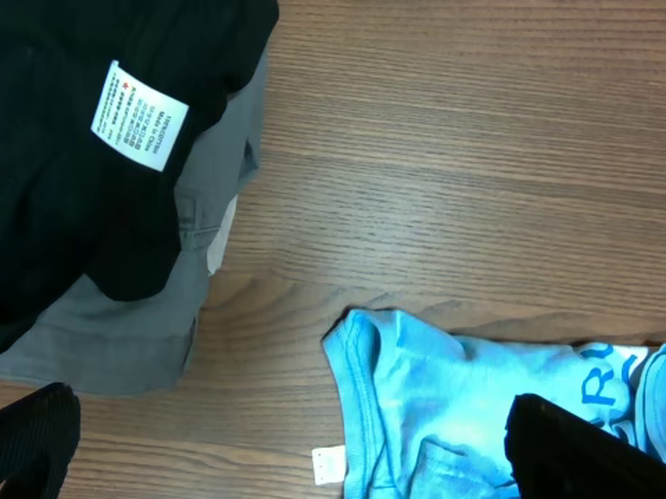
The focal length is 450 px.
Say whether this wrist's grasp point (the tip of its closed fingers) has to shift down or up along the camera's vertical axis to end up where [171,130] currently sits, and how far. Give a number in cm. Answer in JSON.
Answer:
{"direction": "up", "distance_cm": 7.5}

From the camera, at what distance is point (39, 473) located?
78mm

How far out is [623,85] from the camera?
0.342 metres

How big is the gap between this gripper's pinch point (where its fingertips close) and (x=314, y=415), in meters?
0.243

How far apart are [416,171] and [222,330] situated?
0.177 meters

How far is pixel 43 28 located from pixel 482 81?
278mm

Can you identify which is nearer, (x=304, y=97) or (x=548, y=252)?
(x=304, y=97)

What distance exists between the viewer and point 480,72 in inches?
12.95

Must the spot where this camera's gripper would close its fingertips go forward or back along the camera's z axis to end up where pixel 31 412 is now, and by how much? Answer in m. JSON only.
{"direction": "back", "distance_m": 0.020}

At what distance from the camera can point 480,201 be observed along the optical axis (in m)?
0.332

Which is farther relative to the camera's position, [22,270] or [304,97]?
[304,97]

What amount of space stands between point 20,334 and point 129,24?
0.475 feet

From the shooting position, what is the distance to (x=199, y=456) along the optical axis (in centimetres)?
31.3

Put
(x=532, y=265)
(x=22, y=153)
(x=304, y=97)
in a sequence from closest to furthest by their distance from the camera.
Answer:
1. (x=22, y=153)
2. (x=304, y=97)
3. (x=532, y=265)

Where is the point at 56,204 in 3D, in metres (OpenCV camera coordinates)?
(-0.108, -0.018, 0.167)

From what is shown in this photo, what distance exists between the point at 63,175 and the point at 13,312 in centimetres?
5.8

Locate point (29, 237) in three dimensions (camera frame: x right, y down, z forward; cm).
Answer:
(-12.0, -0.5, 16.8)

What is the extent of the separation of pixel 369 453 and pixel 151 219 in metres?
0.236

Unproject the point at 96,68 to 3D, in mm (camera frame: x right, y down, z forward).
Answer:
(-82, -62, 148)

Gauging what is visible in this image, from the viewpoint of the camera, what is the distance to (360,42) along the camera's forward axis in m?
0.318

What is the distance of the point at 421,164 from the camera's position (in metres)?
0.326

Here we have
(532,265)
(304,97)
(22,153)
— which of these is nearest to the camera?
(22,153)

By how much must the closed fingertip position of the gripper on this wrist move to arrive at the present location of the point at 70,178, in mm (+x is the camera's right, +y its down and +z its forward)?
(-92, -61, 70)

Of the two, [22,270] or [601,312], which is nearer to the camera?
[22,270]

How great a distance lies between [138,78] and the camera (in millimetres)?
147

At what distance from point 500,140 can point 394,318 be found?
0.484 ft

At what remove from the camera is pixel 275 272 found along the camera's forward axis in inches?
12.42
